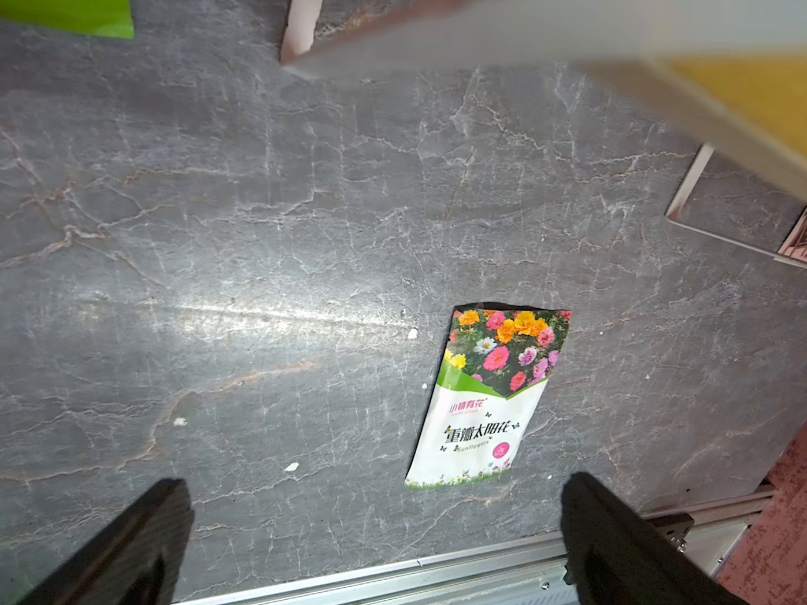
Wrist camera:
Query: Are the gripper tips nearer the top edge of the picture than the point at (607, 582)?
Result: yes
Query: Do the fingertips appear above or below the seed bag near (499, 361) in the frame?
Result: below
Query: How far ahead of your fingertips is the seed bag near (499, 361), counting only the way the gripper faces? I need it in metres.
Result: 0.158 metres
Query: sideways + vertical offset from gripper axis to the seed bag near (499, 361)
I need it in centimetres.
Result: right by 8.9 centimetres, down by 8.8 centimetres
